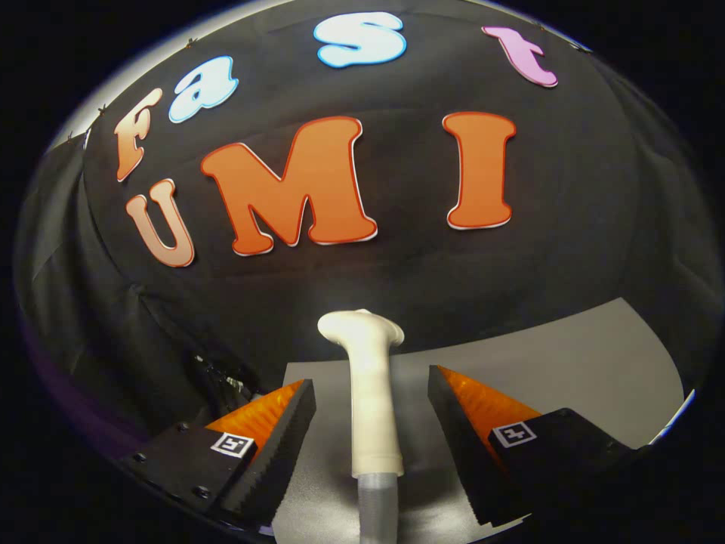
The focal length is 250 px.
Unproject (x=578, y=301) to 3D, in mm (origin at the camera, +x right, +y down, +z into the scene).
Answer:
(752, 106, 615)

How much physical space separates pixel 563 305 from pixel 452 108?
764 mm

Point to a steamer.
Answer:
(368,393)

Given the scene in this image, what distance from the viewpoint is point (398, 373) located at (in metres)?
0.247

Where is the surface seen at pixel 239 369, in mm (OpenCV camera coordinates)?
(-593, 523, 996)

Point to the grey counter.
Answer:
(576,363)

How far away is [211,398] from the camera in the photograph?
816 millimetres

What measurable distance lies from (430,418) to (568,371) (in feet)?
0.581

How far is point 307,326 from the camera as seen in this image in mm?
742

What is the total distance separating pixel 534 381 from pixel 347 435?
206mm

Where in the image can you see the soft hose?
(377,506)

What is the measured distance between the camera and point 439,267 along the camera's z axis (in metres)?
0.579

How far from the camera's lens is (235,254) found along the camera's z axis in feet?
1.932

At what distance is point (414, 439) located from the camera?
6.80 inches

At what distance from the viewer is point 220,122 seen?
37.7 centimetres

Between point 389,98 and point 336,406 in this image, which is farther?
point 389,98

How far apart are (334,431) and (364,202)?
1.484 feet

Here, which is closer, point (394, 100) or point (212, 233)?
point (394, 100)

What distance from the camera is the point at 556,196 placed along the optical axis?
431 millimetres
